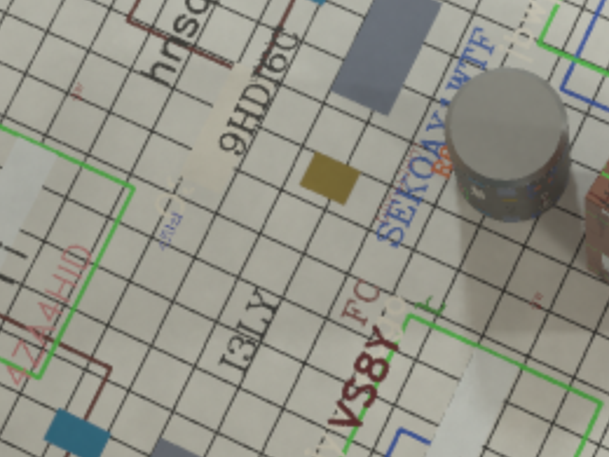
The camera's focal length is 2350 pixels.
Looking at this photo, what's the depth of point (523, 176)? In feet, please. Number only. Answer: 4.5
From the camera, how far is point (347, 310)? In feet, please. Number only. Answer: 4.9
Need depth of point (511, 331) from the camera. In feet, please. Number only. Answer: 4.8
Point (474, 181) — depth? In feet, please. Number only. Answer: 4.6
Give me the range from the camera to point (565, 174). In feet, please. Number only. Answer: 4.8
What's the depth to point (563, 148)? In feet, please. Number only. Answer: 4.5
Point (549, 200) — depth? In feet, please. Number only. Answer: 4.8
